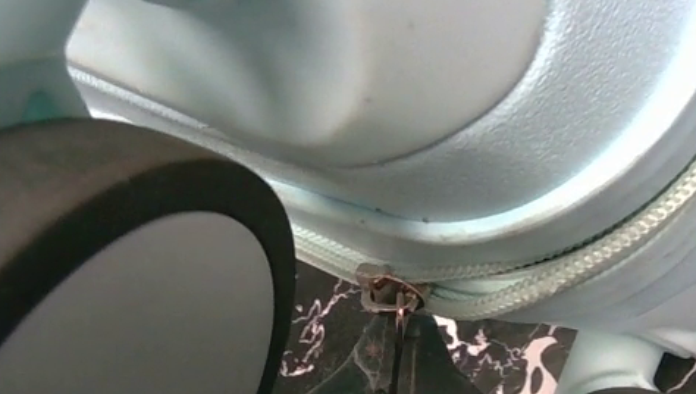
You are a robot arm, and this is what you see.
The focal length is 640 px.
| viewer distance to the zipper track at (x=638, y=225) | 116 mm |
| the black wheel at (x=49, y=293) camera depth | 77 mm |
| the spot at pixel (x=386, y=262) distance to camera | 139 mm |
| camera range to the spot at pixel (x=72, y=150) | 87 mm |
